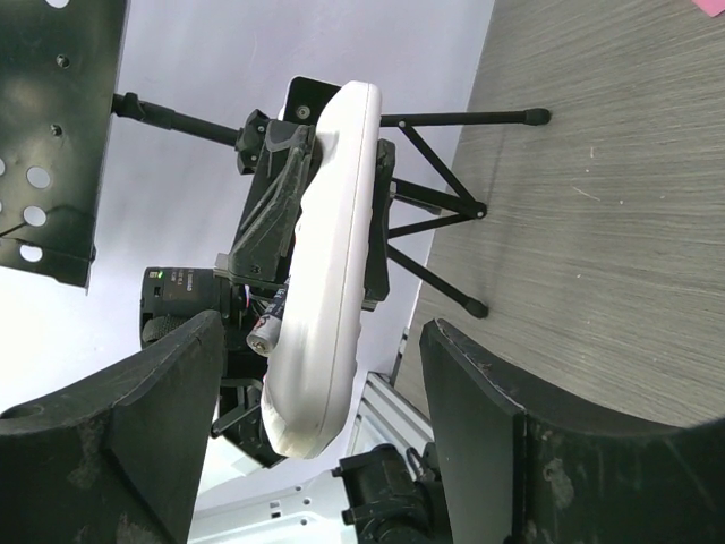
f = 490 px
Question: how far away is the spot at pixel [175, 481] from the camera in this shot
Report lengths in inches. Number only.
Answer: 4.0

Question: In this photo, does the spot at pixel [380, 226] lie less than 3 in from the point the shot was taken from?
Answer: no

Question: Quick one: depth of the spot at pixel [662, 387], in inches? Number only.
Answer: 14.5

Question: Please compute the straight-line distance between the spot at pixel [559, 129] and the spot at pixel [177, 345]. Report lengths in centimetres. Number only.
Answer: 50.6

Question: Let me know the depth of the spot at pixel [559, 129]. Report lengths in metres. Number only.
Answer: 0.522

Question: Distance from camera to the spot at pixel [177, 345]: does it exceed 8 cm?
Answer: yes

